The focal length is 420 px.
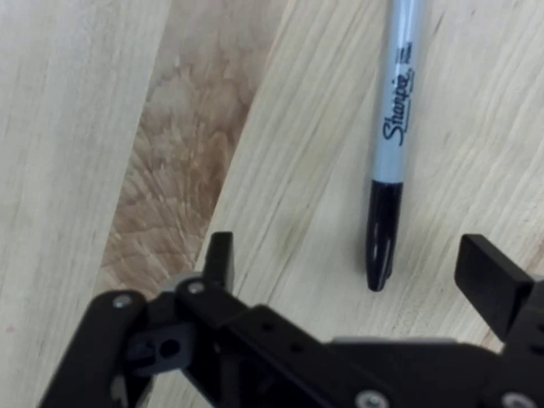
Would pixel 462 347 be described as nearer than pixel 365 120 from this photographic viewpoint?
Yes

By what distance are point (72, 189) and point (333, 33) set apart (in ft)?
0.434

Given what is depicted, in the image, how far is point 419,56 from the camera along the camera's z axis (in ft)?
0.552

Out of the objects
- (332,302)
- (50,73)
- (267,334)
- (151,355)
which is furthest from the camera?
(332,302)

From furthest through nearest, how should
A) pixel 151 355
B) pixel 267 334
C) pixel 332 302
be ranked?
pixel 332 302 > pixel 151 355 > pixel 267 334

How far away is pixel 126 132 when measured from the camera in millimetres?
180

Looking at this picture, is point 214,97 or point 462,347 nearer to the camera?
point 462,347

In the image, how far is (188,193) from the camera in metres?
0.187

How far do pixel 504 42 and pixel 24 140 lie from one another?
0.205m

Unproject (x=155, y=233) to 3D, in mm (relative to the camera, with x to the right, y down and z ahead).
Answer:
(-54, 14, 193)

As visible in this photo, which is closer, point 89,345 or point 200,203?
point 89,345

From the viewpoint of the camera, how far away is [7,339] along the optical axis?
0.692 ft

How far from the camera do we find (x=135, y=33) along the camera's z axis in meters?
0.168

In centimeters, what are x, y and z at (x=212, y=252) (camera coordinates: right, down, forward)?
(-2.0, 1.6, 13.9)

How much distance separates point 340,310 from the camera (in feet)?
0.663

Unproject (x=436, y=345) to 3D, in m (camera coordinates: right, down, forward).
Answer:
(0.038, 0.033, 0.096)

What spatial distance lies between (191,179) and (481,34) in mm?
133

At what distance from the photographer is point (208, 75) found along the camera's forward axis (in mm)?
172

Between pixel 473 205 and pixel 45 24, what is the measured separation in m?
0.196

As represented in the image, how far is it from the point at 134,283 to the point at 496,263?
0.155 meters

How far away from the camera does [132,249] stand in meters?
0.195

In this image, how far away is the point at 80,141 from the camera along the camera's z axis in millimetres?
181
